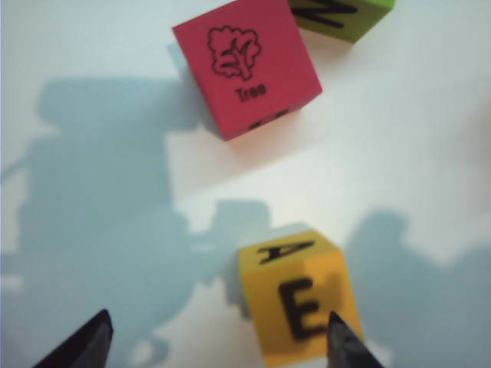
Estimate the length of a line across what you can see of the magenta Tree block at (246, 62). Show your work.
Real size ~ 5.0 cm
Edge pixels: (197, 85), (301, 39)
Apparent size = sqrt((301 - 197)**2 + (85 - 39)**2) = 114 px
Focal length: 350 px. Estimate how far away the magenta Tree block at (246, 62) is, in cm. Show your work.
Depth = focal length * real size / apparent size = 350 * 5.0 / 114 = 15.4 cm
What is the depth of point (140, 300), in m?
0.213
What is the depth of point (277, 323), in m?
0.167
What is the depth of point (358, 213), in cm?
21.3
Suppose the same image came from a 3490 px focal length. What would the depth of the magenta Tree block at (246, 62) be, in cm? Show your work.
Depth = focal length * real size / apparent size = 3490 * 5.0 / 114 = 153.1 cm
